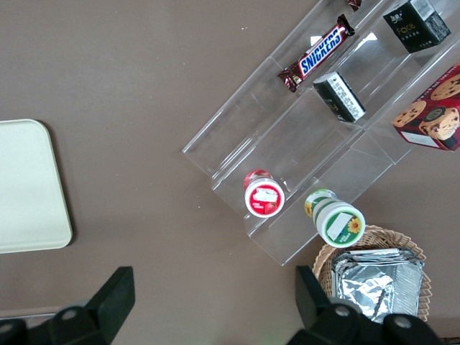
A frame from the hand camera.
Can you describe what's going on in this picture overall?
A clear plastic organizer holds a few packaged items, including a chocolate bar, small dark boxes, a red box with cookies pictured on it, and two white tubs with colorful lids. Below it, a wicker basket holds something shiny and silver, and a pale board lies off to the left. Black gripper parts poke in along the bottom edge.
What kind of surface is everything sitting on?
Everything sits on a smooth, plain grayish-brown surface.
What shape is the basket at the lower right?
Round
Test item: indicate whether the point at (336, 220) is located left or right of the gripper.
Right.
